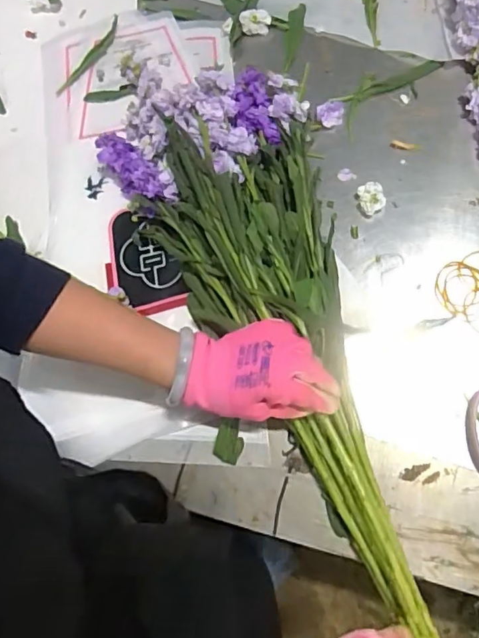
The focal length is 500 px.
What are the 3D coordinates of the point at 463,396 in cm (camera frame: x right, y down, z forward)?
(22.2, 7.4, 48.9)

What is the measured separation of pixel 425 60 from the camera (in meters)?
0.574

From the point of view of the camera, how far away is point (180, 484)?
528mm

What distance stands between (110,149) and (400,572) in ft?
1.684

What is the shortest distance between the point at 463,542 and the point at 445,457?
0.068 m

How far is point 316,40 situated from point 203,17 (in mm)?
165

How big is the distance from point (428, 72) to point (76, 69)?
0.471 meters

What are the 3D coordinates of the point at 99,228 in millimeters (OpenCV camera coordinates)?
(-160, -112, 605)

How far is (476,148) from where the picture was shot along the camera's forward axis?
0.540m

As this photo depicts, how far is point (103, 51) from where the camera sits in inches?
25.42

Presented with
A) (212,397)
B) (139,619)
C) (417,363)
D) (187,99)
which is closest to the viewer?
(139,619)

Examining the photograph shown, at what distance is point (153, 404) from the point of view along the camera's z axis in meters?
0.542

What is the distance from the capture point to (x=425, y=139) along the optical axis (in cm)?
55.5

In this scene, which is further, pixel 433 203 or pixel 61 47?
pixel 61 47

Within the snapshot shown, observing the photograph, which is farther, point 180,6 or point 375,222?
point 180,6

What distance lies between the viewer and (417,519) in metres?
0.478

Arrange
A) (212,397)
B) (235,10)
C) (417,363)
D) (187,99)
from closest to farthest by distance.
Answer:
(212,397)
(417,363)
(187,99)
(235,10)

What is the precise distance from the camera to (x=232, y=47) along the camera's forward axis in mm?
632

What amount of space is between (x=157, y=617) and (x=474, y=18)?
2.259ft

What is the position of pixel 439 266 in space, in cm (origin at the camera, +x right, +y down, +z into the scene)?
(22.0, -5.8, 52.0)

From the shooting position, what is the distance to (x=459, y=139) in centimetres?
54.6

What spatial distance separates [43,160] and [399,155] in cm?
44.2

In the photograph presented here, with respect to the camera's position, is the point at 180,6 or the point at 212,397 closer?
the point at 212,397
